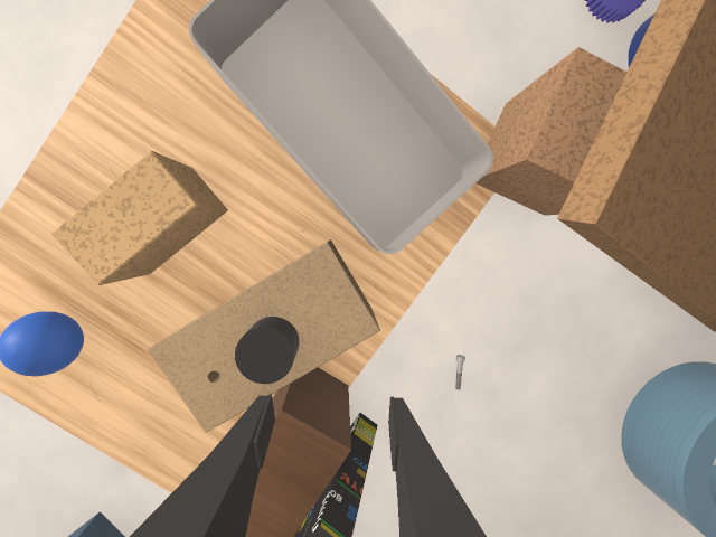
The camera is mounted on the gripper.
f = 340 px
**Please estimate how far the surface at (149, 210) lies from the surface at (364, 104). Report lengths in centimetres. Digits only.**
14.6

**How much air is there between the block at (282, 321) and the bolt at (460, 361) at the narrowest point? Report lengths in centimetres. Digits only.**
7.2

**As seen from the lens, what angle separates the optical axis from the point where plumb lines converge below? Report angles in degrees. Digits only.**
7

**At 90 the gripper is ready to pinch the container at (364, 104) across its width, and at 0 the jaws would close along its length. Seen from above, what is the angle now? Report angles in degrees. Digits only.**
47

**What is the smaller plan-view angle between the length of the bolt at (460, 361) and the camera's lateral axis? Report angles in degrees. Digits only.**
87

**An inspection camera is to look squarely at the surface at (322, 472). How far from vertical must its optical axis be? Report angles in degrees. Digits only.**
0

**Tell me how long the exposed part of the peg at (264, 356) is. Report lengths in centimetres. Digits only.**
2.1

